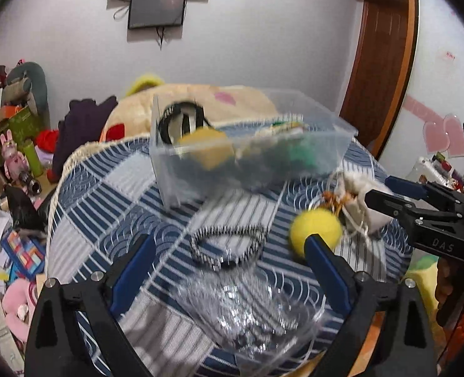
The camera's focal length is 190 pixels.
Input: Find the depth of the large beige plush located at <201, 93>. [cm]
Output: It's roughly 27.1 centimeters from the lens.
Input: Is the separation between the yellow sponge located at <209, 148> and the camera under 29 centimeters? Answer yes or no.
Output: yes
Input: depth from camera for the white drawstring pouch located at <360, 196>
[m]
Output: I'd estimate 0.169 meters.
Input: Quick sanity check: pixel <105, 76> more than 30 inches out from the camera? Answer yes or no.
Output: yes
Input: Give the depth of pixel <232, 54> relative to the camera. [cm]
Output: About 127.4 centimeters from the camera.
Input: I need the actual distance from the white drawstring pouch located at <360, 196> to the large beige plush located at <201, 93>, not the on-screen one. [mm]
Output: Roughly 261 millimeters in a straight line.
